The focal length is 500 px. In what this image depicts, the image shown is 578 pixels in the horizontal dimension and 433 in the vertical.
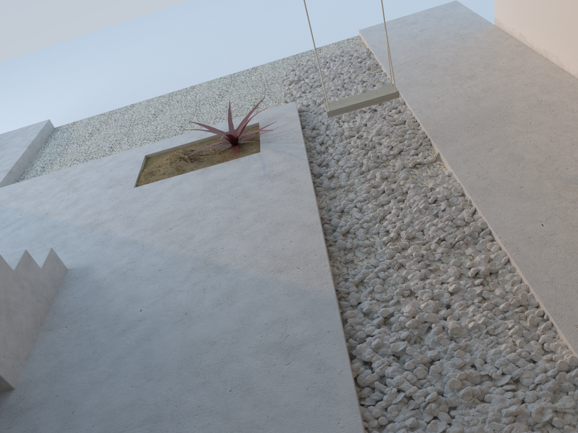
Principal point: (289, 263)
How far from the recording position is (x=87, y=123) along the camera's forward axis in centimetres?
574

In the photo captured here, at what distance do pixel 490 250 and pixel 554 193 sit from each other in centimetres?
50

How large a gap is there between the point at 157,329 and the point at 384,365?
1157 mm

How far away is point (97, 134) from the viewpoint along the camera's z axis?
5.35 metres

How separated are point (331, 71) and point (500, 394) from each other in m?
3.81

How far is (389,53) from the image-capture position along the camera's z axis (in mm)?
2982

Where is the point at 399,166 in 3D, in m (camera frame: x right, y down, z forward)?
(0.71, -0.63, 3.22)

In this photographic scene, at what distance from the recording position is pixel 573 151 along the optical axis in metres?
2.80

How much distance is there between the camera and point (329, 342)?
2.14 meters

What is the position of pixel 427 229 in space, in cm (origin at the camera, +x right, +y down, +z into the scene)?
(74, -18, 268)

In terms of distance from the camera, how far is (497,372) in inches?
75.1

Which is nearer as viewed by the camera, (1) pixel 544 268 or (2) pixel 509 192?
(1) pixel 544 268

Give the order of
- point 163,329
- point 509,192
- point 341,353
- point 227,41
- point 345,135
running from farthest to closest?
1. point 227,41
2. point 345,135
3. point 509,192
4. point 163,329
5. point 341,353

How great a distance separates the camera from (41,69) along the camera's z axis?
1203cm

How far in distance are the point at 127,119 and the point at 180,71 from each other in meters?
3.66

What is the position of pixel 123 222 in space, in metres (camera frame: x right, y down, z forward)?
(-1.14, -0.28, 3.45)

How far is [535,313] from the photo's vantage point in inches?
81.4

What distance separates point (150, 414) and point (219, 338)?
17.7 inches

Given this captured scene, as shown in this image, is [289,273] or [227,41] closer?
[289,273]

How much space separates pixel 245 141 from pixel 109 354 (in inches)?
81.5

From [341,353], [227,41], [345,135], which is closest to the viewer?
[341,353]

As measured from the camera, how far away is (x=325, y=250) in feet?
8.62

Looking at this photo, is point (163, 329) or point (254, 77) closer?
point (163, 329)
